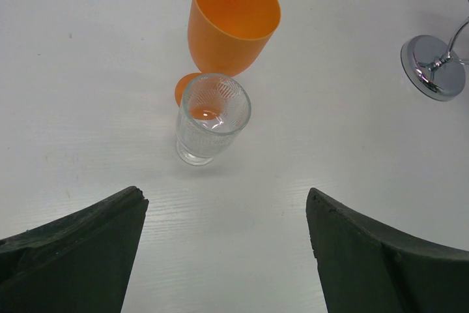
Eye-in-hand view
The approach depth from the fingertips to the orange goblet located at (232,24) is about 20.3 cm.
